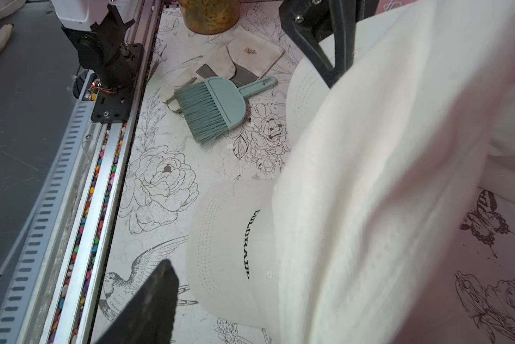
Operator: To center the gripper on the teal brush, go left or right? Reply in plain English.
Robot: To grasp the teal brush, the jaws have to slide left.
Operator: What's the remaining forward stroke to the teal brush? No need to be exact. Reply in plain English.
Robot: For the fingertips to be even with the teal brush, the arm must advance 37 cm.
